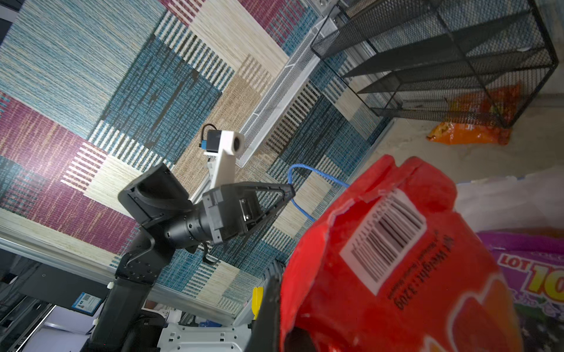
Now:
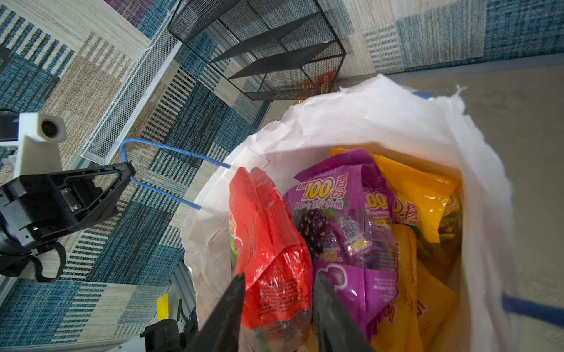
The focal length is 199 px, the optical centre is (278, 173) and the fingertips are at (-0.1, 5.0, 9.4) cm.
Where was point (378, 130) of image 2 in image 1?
out of view
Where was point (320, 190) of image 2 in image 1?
[550, 284]
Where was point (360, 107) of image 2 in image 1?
out of view
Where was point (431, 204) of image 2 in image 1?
out of view
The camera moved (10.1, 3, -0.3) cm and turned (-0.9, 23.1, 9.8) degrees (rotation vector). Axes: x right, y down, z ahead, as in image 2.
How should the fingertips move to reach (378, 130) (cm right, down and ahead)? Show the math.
In image 1: out of view, so can't triangulate
Depth by eye ~ 19.3 cm
Right of the camera ~ 9.7 cm
Down from the camera ~ -4.0 cm
From the fingertips = (right, down, depth) - fingertips = (9.7, -4.0, 19.3) - (-0.1, 5.0, 9.4) = (9.8, -9.0, 9.9) cm
Between the fingers? no
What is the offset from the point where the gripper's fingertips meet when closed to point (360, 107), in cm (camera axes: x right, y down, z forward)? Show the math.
In image 1: out of view, so can't triangulate
Depth by eye ~ 17.5 cm
Right of the camera ~ 7.2 cm
Down from the camera ~ -5.5 cm
From the fingertips = (right, down, depth) - fingertips = (7.2, -5.5, 17.5) - (-0.1, 5.0, 9.4) = (7.3, -10.5, 8.1) cm
Between the fingers? no
